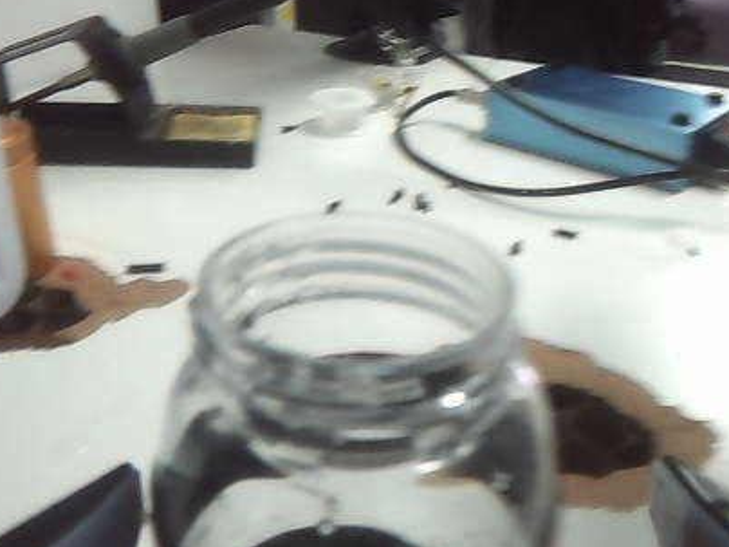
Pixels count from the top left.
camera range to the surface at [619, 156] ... 19.9 inches
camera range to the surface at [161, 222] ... 17.5 inches
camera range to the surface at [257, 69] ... 26.2 inches
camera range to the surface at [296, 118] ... 22.7 inches
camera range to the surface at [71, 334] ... 14.0 inches
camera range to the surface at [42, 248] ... 15.6 inches
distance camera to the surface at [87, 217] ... 17.7 inches
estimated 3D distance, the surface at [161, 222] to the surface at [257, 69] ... 10.3 inches
